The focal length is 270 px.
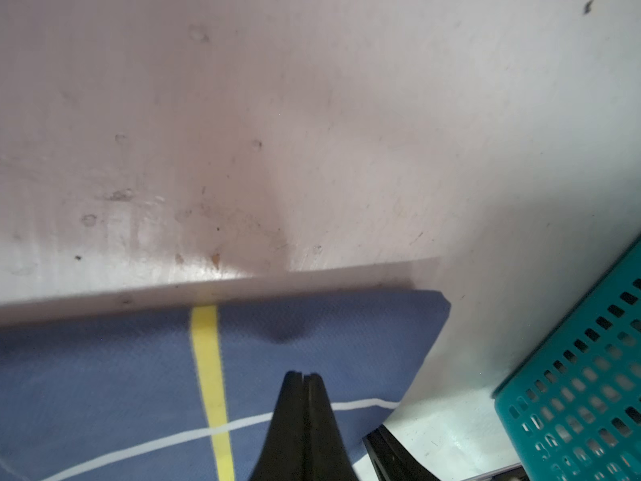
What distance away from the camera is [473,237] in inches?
5.39

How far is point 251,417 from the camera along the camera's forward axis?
13.2cm

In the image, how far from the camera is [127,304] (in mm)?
92

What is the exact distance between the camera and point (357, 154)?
0.094m

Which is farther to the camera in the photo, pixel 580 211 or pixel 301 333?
pixel 580 211

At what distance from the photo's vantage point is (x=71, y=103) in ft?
0.200

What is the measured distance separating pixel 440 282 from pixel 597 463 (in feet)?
0.557

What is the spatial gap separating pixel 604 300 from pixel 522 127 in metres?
0.172

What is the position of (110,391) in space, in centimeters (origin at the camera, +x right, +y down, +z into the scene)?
(-7.7, 5.2, 9.4)

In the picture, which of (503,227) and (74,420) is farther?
(503,227)

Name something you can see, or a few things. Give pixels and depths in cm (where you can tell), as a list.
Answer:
- basket [604, 375]: 19.5 cm
- cloth [85, 387]

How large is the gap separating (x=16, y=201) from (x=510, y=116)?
16.4cm

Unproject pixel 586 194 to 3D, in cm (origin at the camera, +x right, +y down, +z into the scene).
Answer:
(13.9, -2.3, 15.1)

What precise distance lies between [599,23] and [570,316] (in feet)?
0.648

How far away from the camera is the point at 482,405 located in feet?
0.867

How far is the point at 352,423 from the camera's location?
173mm

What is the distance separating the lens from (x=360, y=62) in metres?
0.080

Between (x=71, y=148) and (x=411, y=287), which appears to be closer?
(x=71, y=148)
